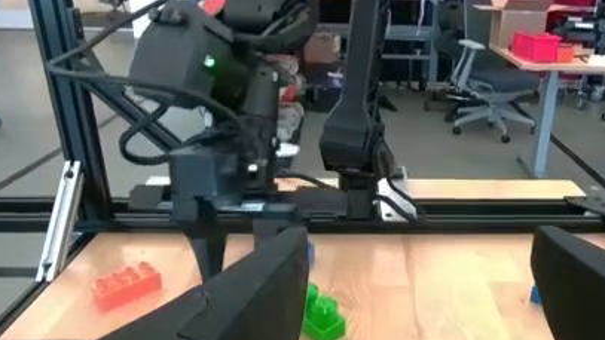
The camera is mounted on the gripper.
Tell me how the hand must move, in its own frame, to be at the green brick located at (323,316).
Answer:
left: 60 mm / down: 249 mm / forward: 287 mm
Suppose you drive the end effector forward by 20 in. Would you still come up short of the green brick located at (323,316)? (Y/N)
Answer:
N
